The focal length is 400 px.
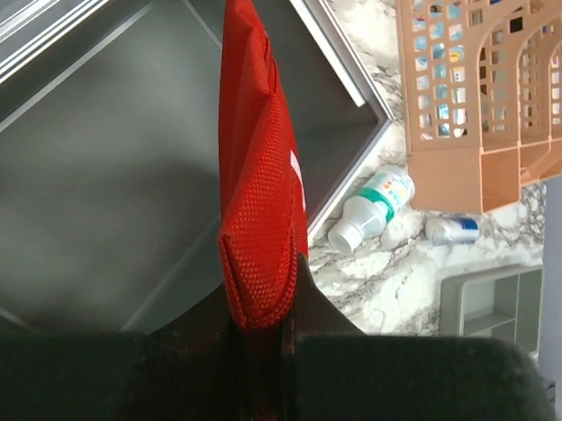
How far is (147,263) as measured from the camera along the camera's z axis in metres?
0.295

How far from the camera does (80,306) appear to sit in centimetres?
27.2

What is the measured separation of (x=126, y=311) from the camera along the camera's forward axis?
0.948ft

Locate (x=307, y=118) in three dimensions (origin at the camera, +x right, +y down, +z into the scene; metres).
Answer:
(0.021, -0.074, 0.323)

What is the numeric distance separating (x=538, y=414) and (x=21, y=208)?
0.286m

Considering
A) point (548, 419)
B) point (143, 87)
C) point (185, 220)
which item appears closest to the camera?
point (548, 419)

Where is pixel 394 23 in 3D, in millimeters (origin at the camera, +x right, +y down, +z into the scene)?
(125, -206, 433)

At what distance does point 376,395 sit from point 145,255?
0.939 ft

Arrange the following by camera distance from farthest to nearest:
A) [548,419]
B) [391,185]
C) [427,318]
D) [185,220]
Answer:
[427,318], [391,185], [185,220], [548,419]

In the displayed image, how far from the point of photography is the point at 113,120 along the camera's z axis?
27.7 centimetres

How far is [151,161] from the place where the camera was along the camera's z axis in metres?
0.293

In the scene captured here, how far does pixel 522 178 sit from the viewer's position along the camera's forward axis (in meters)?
0.548

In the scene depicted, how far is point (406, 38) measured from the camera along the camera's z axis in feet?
1.415

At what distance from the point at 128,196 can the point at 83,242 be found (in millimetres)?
42

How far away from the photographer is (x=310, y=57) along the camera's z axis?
257 mm

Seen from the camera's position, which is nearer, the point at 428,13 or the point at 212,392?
the point at 212,392

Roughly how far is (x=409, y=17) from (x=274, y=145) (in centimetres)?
40.6

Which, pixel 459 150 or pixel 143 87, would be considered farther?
pixel 459 150

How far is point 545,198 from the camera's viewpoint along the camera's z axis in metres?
0.675

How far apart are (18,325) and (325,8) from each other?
0.890 ft

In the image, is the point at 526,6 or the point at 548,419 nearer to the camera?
the point at 548,419

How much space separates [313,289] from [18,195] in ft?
0.744

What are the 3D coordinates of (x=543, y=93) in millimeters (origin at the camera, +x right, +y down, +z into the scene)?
(319, -142, 470)
